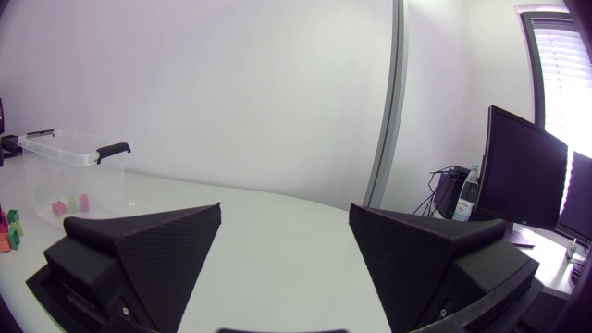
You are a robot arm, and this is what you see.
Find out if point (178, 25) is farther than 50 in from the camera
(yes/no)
No.

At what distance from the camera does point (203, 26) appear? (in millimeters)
I'd say 656 mm.

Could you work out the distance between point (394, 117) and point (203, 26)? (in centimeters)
I get 78.8 cm.

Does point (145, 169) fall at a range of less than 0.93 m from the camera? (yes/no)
Yes.

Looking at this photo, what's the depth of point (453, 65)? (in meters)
I'd say 1.096 m.

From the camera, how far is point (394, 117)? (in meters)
It's 0.663 m away.

